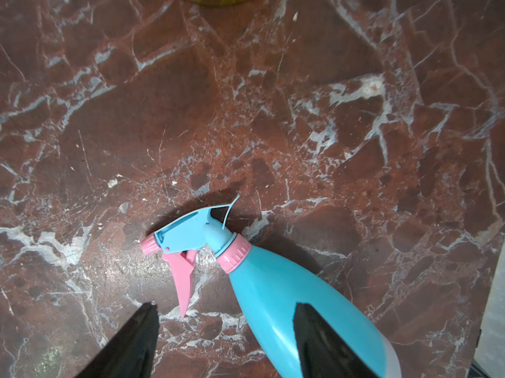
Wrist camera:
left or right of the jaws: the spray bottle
right
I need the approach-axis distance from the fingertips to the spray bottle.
0.057 m
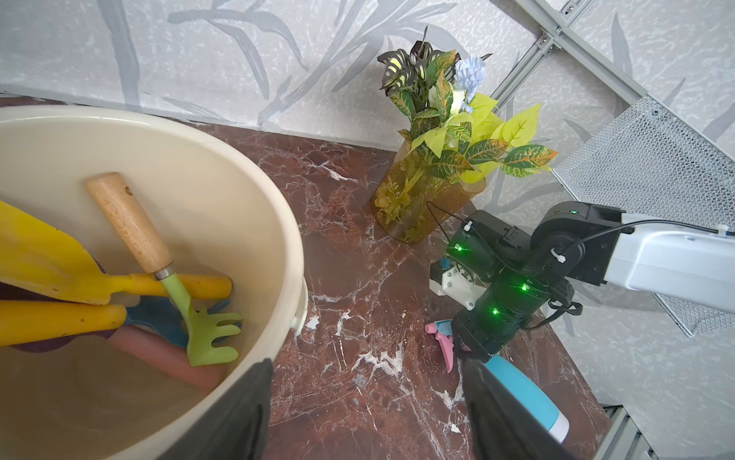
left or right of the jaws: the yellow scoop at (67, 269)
left
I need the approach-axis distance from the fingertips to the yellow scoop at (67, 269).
0.087 m
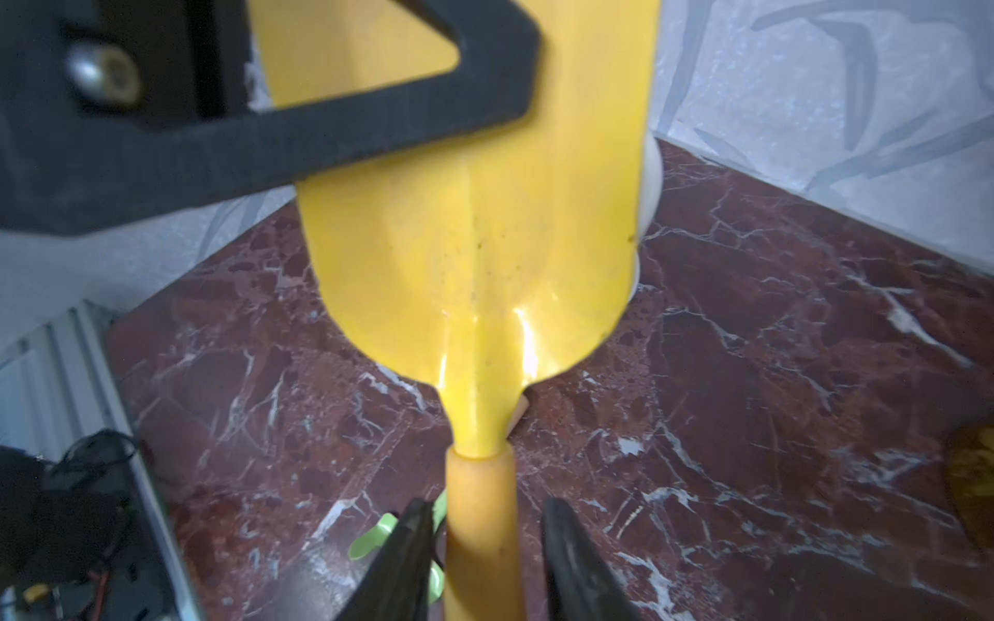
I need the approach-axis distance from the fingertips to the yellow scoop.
0.015 m
